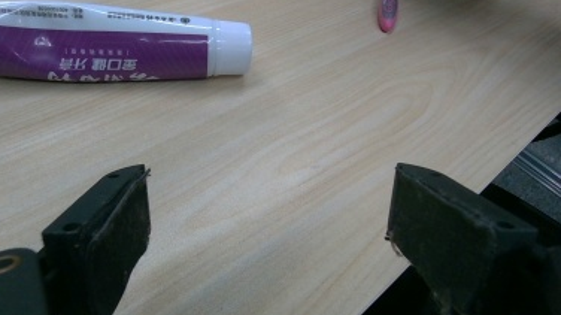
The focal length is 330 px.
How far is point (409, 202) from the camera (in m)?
0.084
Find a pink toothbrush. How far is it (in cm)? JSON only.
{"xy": [388, 8], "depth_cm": 24.5}
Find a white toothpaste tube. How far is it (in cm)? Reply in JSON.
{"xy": [36, 41], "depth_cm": 15.2}
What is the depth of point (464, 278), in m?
0.067
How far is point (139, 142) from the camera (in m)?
0.153
